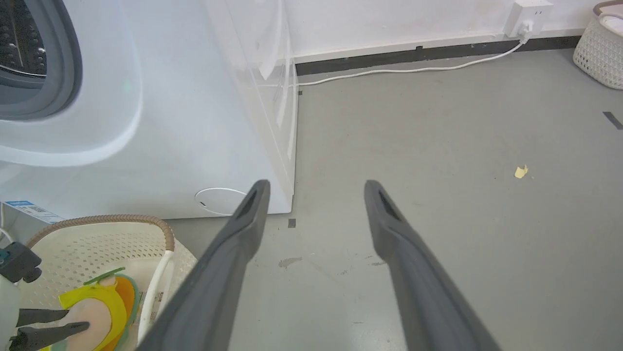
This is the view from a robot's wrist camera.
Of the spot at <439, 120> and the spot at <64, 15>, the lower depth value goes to the spot at <64, 15>.
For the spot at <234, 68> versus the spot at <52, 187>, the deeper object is the spot at <52, 187>.
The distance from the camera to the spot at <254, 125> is 11.7 inches.
